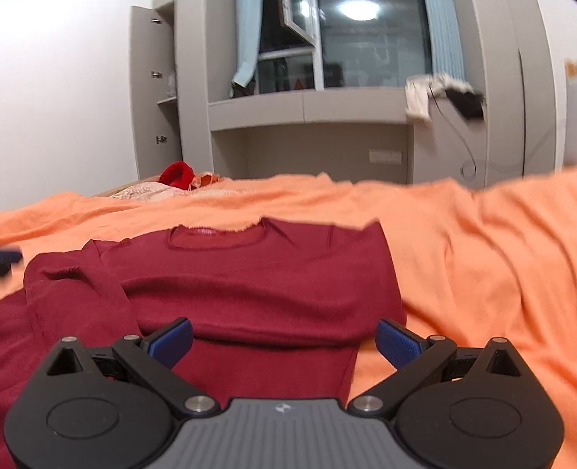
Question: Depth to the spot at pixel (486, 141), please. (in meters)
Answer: 1.38 m

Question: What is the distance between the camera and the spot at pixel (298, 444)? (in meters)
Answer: 0.05 m

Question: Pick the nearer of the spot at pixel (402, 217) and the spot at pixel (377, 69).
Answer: The spot at pixel (402, 217)

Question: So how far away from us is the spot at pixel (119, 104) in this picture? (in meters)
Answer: 1.74 m

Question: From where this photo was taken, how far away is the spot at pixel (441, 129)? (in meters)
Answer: 1.46 m

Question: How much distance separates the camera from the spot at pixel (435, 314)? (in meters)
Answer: 0.23 m

